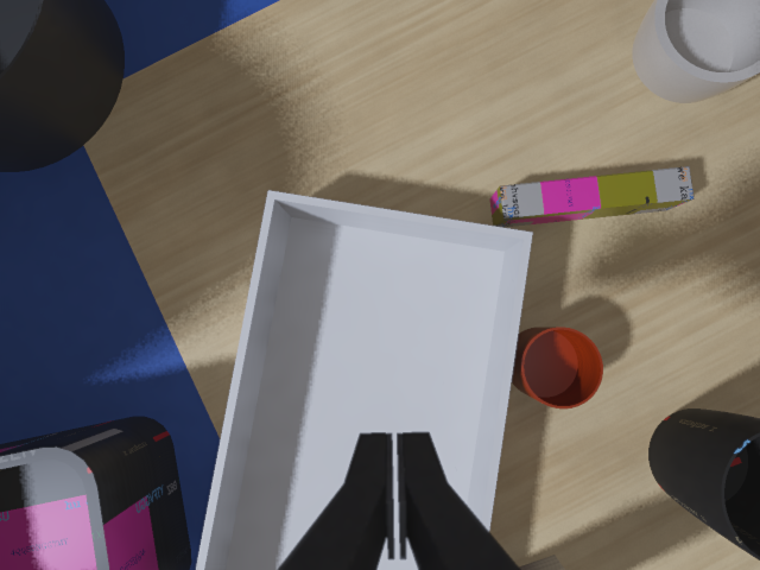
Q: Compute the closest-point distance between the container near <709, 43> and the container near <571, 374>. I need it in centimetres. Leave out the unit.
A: 13
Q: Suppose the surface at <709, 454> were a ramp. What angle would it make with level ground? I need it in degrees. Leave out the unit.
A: 89
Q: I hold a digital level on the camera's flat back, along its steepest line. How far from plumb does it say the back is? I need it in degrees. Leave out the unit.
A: 85
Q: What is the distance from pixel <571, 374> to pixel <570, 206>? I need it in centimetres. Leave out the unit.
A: 8
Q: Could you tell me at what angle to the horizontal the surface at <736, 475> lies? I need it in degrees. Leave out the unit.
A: 0
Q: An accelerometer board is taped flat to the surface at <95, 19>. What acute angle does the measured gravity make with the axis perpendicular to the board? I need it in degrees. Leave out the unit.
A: 86
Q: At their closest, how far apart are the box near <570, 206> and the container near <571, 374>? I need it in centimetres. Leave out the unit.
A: 5
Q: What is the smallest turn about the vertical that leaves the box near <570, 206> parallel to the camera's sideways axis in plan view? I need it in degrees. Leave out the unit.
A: 6
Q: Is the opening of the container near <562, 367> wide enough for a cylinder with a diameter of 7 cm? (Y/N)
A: N
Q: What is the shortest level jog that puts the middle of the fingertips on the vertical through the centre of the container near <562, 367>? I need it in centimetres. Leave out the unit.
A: 7
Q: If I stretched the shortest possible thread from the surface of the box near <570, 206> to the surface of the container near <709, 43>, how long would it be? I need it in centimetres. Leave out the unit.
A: 4
